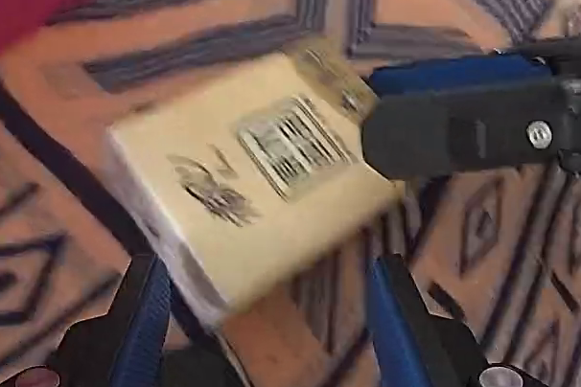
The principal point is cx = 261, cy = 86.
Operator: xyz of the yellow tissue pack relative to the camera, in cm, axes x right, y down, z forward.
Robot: (-0.5, 1.2, 13.7)
